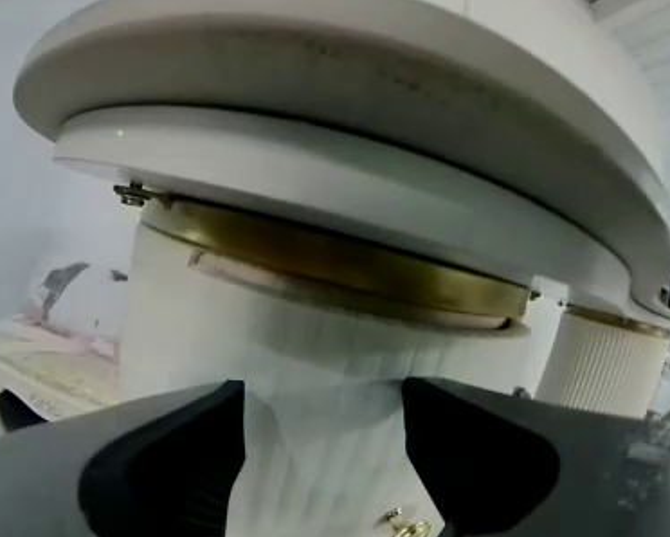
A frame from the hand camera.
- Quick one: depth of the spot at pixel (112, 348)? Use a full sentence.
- The z-distance from the camera to the spot at pixel (112, 348) is 39.2 centimetres.
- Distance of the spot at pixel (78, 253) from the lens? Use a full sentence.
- The spot at pixel (78, 253) appears at a camera distance of 48.4 centimetres.
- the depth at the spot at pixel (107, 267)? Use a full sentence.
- The camera is separated from the spot at pixel (107, 267) by 48.1 centimetres.
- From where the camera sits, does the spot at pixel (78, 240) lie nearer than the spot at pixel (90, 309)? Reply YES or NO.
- NO
